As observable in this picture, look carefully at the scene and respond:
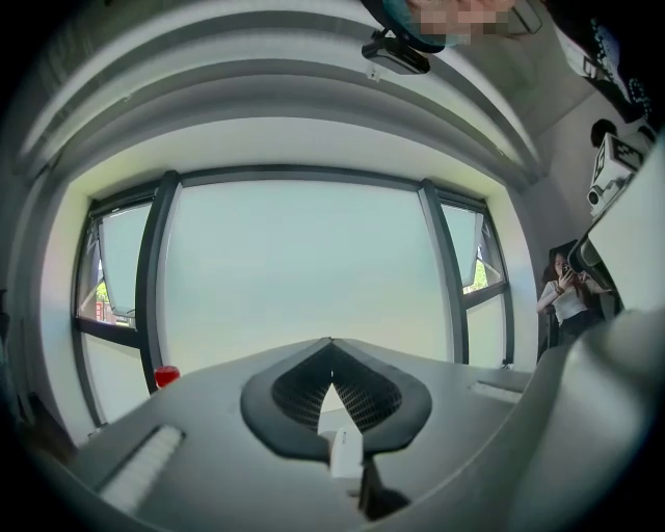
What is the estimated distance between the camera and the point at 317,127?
0.567m

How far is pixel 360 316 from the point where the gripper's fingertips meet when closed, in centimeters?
68.5

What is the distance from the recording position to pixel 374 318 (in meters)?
0.764

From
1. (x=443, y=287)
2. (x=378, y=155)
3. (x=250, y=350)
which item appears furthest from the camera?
(x=443, y=287)

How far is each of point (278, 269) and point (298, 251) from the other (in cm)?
12.9

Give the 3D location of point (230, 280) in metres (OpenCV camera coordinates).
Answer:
(-0.474, 0.075, 0.650)

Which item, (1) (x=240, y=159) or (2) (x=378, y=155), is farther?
(2) (x=378, y=155)

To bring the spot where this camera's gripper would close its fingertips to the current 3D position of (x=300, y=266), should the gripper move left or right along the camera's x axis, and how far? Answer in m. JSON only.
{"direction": "left", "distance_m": 0.160}

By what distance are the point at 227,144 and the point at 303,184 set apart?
0.461 meters

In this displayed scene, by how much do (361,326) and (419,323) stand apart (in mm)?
376

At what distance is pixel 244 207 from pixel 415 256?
1032 mm

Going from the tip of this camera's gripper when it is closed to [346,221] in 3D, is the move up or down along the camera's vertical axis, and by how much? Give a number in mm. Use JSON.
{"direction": "up", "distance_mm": 290}

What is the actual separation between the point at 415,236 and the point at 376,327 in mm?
634

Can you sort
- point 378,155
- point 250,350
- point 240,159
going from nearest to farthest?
1. point 250,350
2. point 240,159
3. point 378,155

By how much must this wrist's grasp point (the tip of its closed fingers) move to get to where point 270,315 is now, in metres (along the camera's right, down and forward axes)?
(-0.286, 0.178, 0.549)

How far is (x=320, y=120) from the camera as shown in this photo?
20.90 inches

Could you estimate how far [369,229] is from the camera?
0.883 metres

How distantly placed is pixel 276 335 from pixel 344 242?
1.849 feet

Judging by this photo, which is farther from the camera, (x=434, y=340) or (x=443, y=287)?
(x=443, y=287)

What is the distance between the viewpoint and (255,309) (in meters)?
0.649

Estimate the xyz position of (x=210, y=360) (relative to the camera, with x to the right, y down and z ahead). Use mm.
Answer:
(-556, 439, 541)

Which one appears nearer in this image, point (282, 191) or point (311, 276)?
point (311, 276)

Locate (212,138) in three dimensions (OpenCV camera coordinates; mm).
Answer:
(-547, -573, 494)

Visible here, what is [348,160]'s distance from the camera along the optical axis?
78.8cm

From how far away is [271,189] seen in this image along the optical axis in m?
0.804

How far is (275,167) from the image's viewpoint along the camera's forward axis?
0.755 meters

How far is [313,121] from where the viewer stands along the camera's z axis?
531 millimetres
